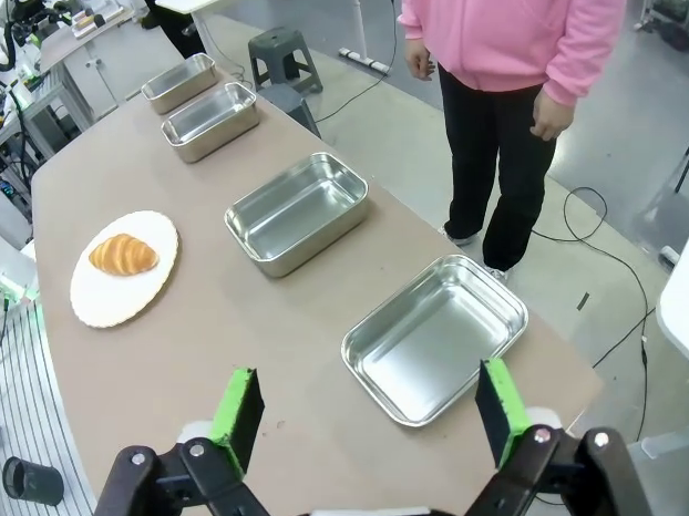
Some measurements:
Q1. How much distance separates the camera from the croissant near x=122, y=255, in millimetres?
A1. Close to 561 mm.

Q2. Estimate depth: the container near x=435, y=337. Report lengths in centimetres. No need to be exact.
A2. I'd say 45 cm.

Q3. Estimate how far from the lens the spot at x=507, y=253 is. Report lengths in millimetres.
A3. Maybe 1326 mm.

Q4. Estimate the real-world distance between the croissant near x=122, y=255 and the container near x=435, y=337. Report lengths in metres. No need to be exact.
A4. 0.48 m or so.

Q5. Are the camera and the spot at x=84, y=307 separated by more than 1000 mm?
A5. No

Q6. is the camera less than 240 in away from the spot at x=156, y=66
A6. Yes

